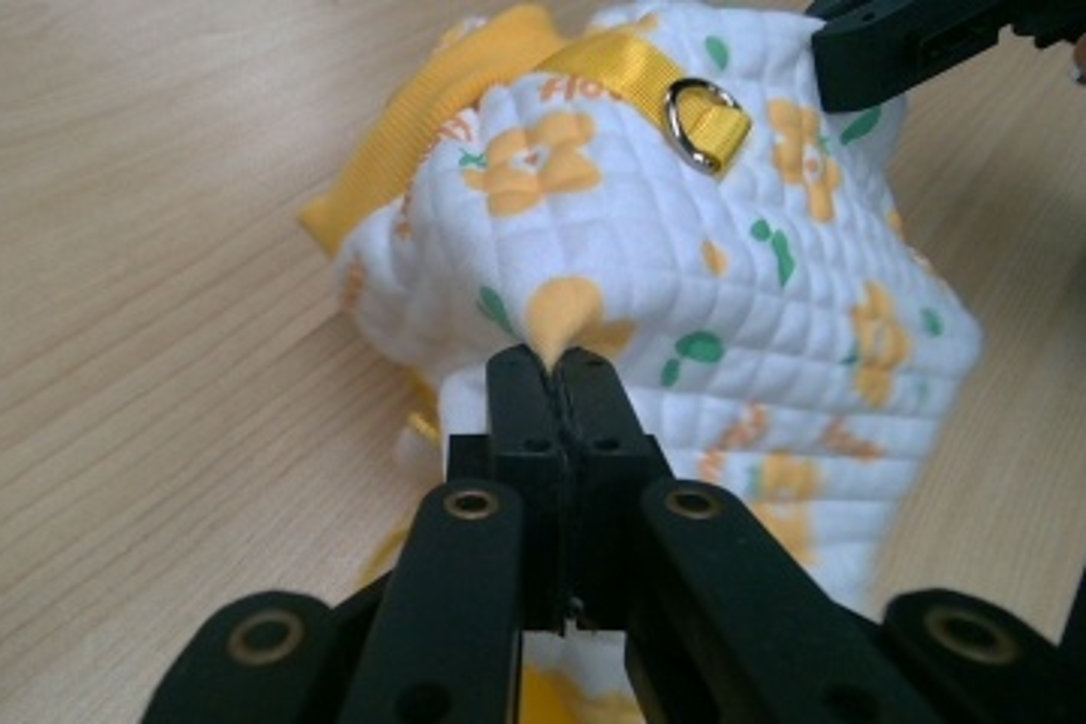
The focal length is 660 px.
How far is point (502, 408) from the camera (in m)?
0.085
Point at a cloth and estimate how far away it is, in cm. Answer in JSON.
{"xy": [517, 221], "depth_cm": 11.0}
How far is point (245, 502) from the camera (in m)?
0.173
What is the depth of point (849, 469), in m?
0.153
